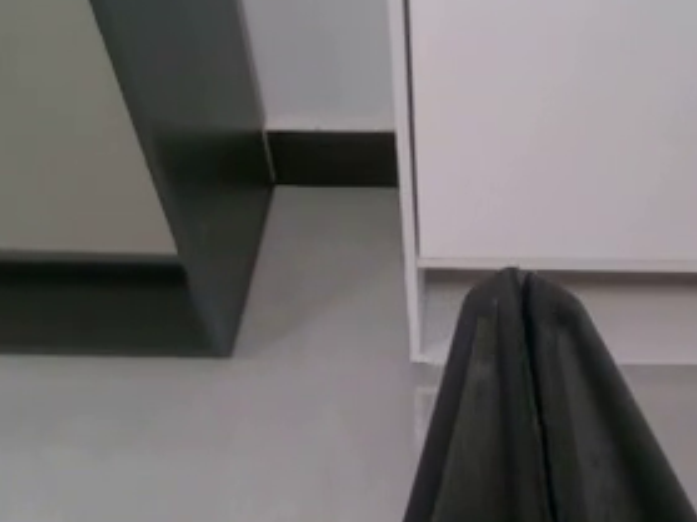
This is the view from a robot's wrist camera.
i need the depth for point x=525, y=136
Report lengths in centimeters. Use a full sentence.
Point x=525, y=136 lies at roughly 48.1 centimeters from the camera.

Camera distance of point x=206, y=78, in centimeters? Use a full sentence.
The depth of point x=206, y=78 is 61.2 centimeters.

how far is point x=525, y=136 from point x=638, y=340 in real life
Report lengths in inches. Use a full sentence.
In the real scene, point x=638, y=340 and point x=525, y=136 are separated by 9.1 inches, point to point.

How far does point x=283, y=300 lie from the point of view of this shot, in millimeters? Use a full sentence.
From the viewpoint of this photo, point x=283, y=300 is 703 millimeters away.

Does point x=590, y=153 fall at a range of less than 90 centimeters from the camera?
Yes.

